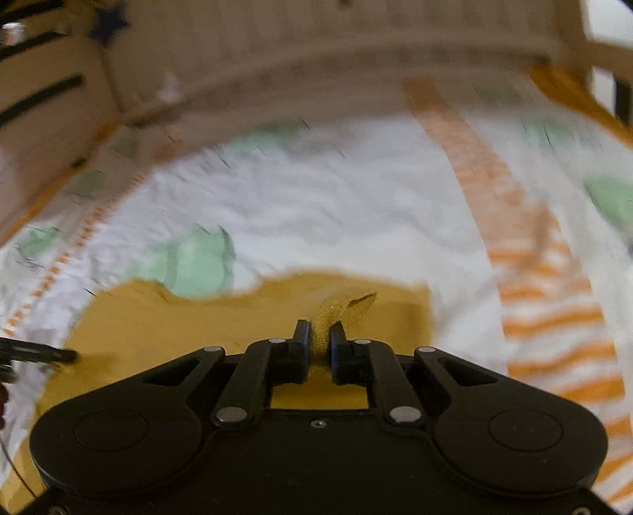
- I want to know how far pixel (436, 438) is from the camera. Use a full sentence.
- In this image, the depth of pixel (436, 438) is roughly 4.7cm.
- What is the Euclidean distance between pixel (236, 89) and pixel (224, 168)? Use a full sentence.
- Measured point to point, pixel (236, 89) and pixel (224, 168) are 53.6cm apart.
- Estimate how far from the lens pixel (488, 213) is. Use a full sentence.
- Pixel (488, 213) is at a depth of 27.2cm.
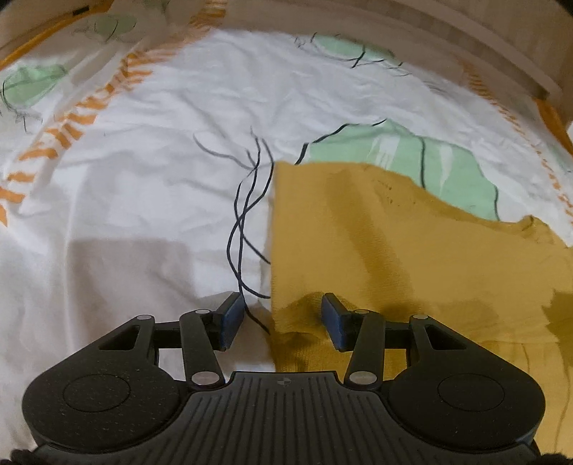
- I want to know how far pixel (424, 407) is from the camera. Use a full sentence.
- In this image, the depth of pixel (424, 407) is roughly 4.6cm.
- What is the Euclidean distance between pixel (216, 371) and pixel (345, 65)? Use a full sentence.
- Measured point to point, pixel (216, 371) and pixel (345, 65) are 51.9cm apart.
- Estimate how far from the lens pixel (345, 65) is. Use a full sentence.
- Pixel (345, 65) is at a depth of 41.2cm.
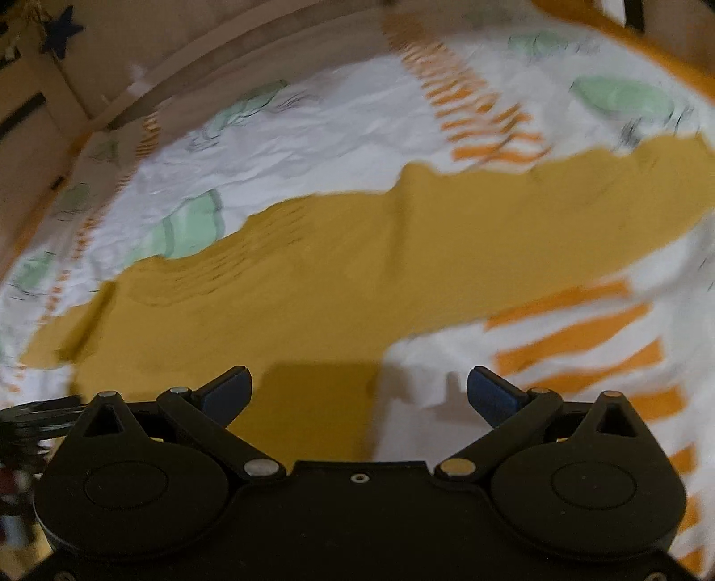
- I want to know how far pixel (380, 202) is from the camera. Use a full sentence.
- In this image, the depth of pixel (380, 202) is roughly 28.2cm.
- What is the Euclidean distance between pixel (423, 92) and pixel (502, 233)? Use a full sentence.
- Measured point to point, pixel (423, 92) and pixel (502, 233) are 29.1cm apart.
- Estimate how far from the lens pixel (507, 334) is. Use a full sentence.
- Pixel (507, 334) is at a depth of 18.3cm.
